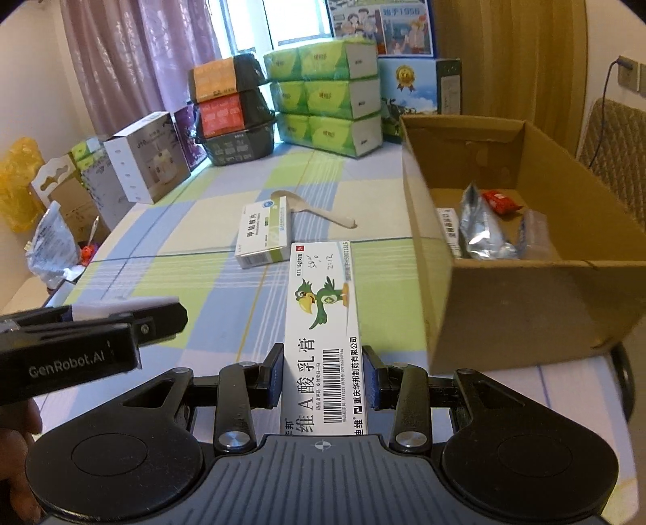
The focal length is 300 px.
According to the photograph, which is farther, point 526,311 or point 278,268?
point 278,268

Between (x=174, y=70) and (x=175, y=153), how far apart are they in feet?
3.618

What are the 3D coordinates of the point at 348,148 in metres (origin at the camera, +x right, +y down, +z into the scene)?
(0.054, -0.265, 0.573)

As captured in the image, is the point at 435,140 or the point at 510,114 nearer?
the point at 435,140

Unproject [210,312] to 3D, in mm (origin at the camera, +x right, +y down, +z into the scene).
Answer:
(-133, 40, 346)

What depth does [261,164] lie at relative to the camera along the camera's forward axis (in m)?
0.640

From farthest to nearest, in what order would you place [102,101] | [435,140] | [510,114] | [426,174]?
[102,101]
[510,114]
[426,174]
[435,140]

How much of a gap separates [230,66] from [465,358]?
2.205 feet

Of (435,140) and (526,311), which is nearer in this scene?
(526,311)

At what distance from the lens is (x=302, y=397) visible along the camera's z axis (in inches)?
4.70

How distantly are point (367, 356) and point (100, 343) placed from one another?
0.353ft

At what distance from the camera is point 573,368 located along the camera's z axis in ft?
0.689

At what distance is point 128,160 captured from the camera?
52.7 cm

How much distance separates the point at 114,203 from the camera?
3.613 feet

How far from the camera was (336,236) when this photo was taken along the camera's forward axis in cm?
41.2

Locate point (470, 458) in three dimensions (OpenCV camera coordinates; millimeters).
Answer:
(30, 36, 47)

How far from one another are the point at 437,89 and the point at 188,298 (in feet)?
1.842

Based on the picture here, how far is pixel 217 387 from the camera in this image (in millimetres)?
84

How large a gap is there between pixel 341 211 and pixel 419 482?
17.06 inches

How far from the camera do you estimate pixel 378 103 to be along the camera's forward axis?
54.3cm

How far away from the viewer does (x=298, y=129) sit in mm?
647

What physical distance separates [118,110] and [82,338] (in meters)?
2.023

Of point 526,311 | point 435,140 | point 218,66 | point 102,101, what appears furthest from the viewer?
point 102,101
